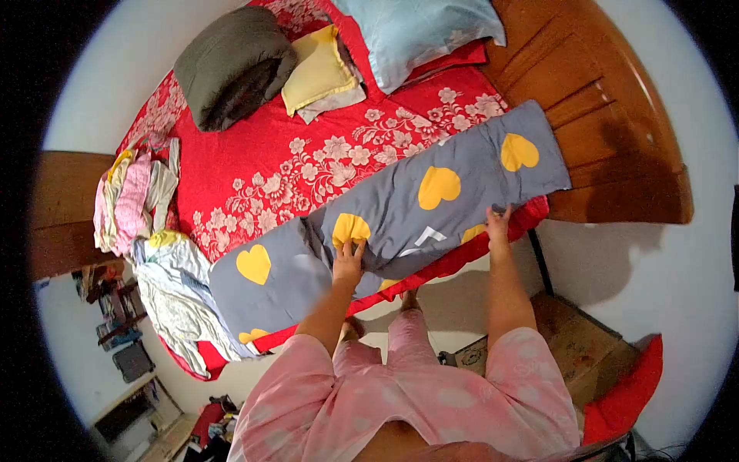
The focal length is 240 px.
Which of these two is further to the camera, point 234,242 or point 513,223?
point 234,242

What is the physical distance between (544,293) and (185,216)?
6.309 ft

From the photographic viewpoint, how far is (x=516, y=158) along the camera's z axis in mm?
627

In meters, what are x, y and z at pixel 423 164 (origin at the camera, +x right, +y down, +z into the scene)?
(0.092, -0.211, 0.650)

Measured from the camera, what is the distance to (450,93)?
0.690 meters

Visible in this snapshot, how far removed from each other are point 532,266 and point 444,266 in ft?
3.177

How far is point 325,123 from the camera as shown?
29.10 inches

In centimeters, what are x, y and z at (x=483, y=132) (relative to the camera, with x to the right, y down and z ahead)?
(28.2, -32.5, 63.1)

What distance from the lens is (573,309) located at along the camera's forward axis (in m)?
0.895

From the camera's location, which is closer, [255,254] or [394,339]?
[255,254]

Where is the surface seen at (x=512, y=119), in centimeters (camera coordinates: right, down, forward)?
(36.9, -36.0, 58.2)

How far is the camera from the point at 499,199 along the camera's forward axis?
656mm

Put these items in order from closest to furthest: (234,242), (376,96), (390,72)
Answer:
(390,72) → (376,96) → (234,242)

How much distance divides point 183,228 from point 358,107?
0.999 m

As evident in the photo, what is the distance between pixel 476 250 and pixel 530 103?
50.8 centimetres

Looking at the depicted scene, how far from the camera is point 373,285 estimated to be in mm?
732

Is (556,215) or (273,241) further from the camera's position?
(556,215)

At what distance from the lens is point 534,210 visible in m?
0.697

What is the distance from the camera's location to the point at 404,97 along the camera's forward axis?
709mm

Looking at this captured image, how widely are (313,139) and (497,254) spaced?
2.275 ft

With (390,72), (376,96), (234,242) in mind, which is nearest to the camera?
(390,72)

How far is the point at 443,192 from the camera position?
632 mm

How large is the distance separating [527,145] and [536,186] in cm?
13.1
